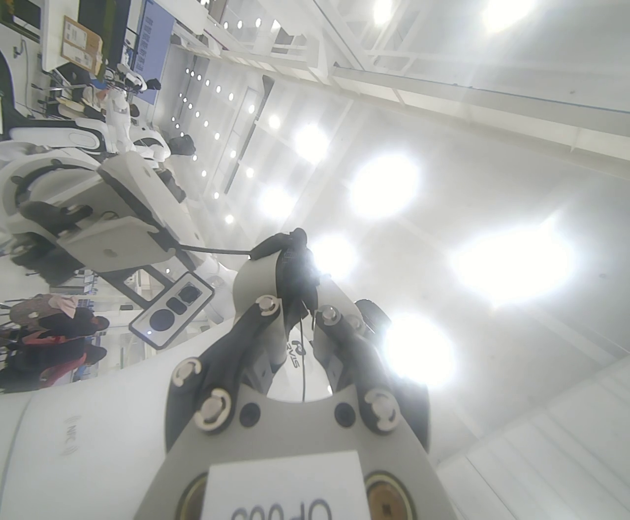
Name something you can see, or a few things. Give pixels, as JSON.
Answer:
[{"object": "zip tie", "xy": [303, 354]}]

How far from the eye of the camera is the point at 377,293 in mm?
4016

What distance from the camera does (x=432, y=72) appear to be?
326.3 centimetres

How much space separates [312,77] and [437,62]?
8.040ft

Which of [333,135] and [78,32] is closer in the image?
[78,32]

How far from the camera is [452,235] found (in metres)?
3.270

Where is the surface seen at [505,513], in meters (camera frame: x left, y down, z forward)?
(-2.931, 3.692, 3.178)

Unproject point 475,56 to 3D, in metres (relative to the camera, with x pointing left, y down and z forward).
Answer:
(-2.273, -2.650, 2.890)

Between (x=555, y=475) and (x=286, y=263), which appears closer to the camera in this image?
(x=286, y=263)

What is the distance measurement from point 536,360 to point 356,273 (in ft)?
8.649

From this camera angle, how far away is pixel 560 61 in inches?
93.19

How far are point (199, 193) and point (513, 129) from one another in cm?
718.0

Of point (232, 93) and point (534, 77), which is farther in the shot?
point (232, 93)

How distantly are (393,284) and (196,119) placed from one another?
24.933ft

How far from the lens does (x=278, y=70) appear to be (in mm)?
5030

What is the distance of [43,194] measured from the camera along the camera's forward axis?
0.132 meters

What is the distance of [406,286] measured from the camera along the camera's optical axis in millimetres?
3724

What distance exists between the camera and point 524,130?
2638 mm
